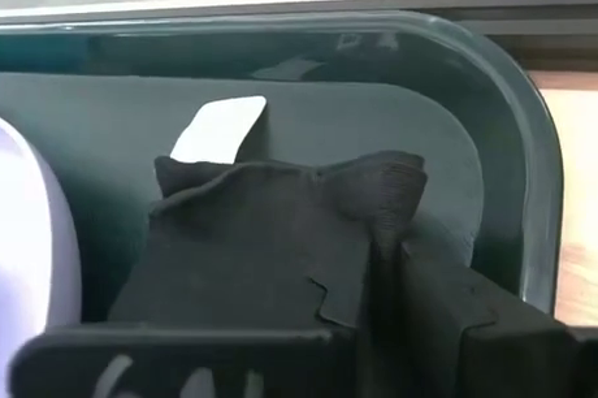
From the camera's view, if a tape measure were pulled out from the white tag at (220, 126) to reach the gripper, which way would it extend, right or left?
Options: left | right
right
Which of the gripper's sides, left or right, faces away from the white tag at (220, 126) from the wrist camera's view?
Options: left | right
right
